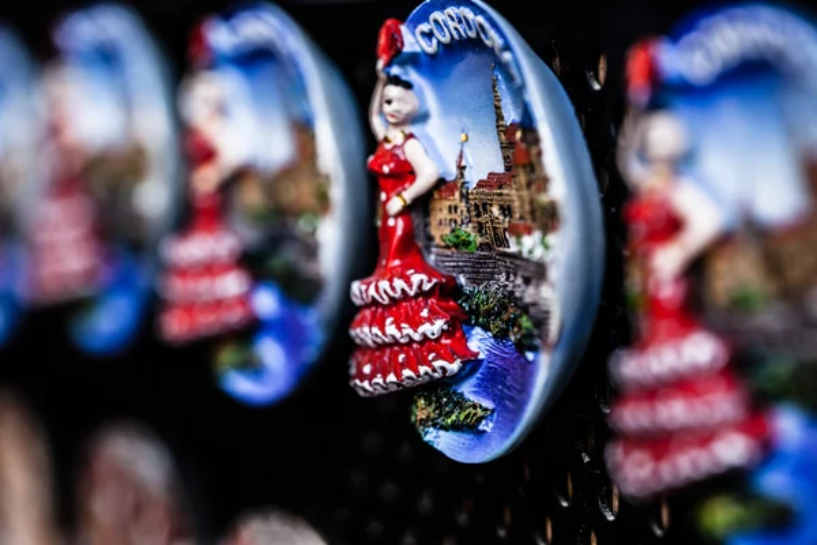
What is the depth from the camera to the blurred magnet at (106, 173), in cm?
31.5
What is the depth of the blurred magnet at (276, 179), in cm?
26.8
